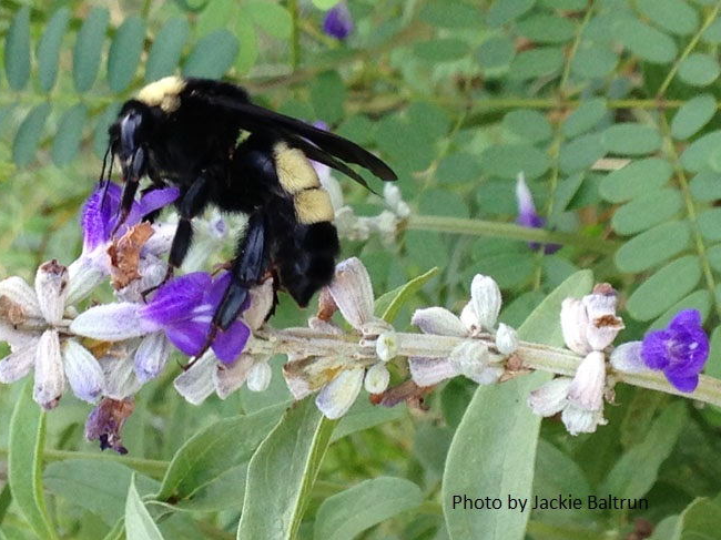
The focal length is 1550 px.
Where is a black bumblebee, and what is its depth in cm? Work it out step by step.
Location: (240, 181)
Opposite edges: (133, 99), (335, 258)
Apparent size = √((335 − 133)² + (258 − 99)²) = 257 px
True size ≈ 2.7 cm
Distance = focal length × true size / apparent size = 1550 × 2.7 / 257 = 16.3 cm
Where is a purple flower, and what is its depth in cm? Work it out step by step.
Location: (171, 317)
Opposite edges: (71, 324), (242, 322)
Apparent size = √((242 − 71)² + (324 − 322)²) = 171 px
True size ≈ 1.6 cm
Distance = focal length × true size / apparent size = 1550 × 1.6 / 171 = 14.5 cm
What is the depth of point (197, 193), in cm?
16.1
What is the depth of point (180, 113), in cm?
16.0
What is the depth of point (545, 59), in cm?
22.0
